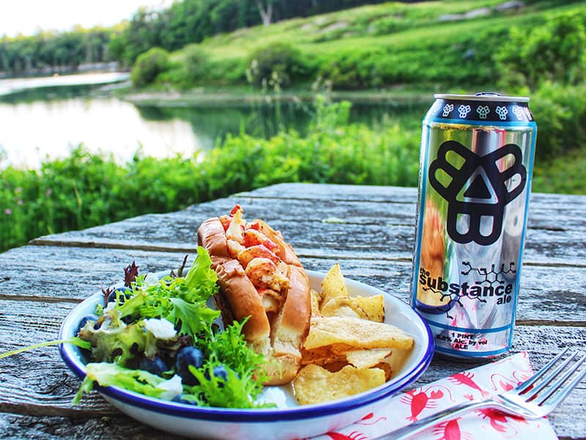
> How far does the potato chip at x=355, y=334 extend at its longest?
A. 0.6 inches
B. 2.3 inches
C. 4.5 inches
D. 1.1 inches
B
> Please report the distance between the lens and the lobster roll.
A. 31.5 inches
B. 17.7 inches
B
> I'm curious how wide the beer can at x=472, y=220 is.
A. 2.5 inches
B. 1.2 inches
A
